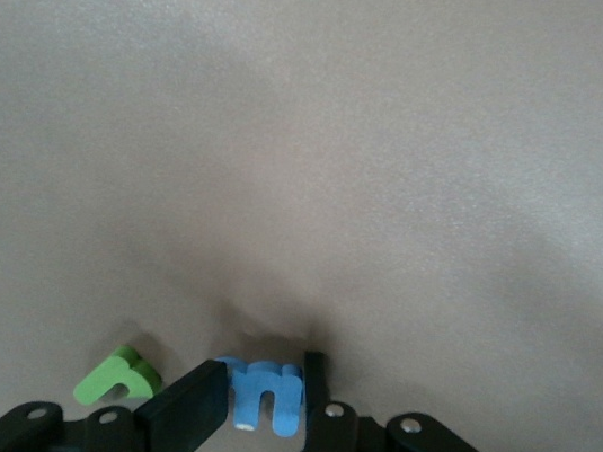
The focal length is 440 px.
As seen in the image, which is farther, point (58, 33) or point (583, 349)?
point (583, 349)

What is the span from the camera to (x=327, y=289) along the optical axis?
15.1 cm

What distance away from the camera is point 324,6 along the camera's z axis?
135mm

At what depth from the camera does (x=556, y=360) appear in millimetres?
157

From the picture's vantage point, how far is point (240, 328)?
0.153 metres

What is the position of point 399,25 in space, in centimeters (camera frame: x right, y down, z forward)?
(3.0, -6.3, 13.7)

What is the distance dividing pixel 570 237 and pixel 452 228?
0.133ft

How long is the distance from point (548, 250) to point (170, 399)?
0.130 m

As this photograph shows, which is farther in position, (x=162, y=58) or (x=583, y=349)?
(x=583, y=349)

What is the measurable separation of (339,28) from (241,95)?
37mm

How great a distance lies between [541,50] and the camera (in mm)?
139

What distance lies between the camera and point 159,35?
135mm

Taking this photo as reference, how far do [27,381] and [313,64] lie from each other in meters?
0.150

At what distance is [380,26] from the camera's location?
0.137 m

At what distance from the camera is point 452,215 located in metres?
0.148

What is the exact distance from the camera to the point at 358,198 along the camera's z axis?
146 millimetres

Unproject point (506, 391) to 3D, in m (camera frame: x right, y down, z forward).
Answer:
(0.074, 0.060, 0.159)

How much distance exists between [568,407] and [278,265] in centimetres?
11.8

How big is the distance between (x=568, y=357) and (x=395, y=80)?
11.5 centimetres

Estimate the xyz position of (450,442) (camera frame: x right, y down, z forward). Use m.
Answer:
(0.035, 0.052, 0.104)
